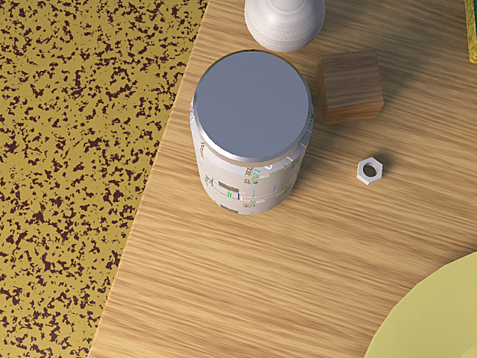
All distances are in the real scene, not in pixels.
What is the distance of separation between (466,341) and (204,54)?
0.27 m

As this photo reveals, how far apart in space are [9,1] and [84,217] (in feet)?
1.53

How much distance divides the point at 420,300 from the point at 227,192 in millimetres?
150

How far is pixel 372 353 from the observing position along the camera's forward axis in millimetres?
510

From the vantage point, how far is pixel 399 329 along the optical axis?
51.6cm

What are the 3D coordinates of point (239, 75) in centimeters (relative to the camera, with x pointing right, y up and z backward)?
(0.1, 5.5, -42.3)

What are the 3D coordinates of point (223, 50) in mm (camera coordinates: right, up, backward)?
(-11, 94, -577)

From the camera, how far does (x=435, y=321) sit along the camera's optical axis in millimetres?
521

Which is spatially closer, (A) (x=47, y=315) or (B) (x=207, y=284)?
(B) (x=207, y=284)

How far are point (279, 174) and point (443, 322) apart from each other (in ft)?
0.55

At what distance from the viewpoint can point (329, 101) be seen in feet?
1.73

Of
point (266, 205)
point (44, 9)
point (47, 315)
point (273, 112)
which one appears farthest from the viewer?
point (44, 9)

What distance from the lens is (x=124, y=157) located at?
150.1 cm

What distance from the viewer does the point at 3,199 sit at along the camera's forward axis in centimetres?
148.1

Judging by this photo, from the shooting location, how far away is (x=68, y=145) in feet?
4.94

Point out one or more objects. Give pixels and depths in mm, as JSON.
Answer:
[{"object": "nut", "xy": [375, 165], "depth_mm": 552}, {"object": "jar", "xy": [250, 130], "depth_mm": 416}]

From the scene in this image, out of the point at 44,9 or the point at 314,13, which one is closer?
the point at 314,13

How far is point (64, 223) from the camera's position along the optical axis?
1471mm
